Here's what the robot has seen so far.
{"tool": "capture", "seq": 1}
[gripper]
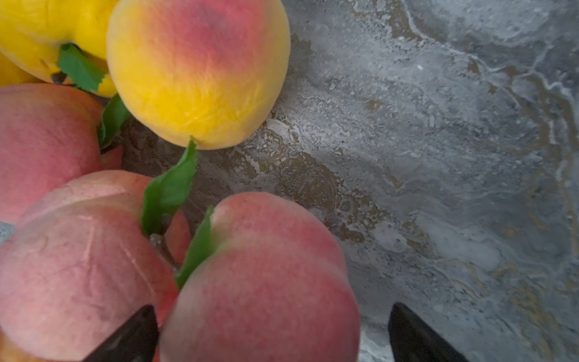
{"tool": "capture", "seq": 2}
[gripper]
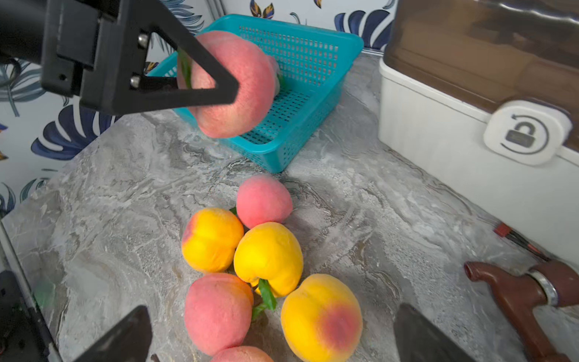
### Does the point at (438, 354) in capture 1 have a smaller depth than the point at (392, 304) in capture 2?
yes

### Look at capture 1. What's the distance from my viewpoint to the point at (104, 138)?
approximately 13.8 centimetres

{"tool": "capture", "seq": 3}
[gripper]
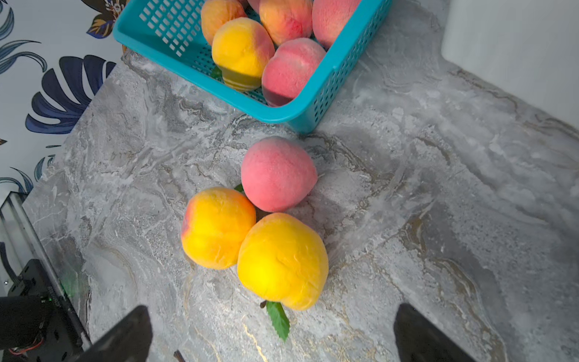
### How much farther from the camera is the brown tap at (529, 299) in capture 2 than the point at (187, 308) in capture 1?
18.1 centimetres

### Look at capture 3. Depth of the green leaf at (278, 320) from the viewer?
approximately 21.0 centimetres

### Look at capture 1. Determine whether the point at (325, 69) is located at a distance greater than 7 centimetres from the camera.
yes

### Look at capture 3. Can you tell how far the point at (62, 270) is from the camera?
approximately 38.1 centimetres

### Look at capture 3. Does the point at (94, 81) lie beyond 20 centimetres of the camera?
yes

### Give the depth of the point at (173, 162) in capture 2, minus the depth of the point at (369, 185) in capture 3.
21.2 centimetres

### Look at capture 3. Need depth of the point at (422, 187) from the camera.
approximately 25.1 centimetres

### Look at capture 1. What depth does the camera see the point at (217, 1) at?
approximately 8.3 centimetres

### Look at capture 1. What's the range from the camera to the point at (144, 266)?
approximately 9.5 centimetres

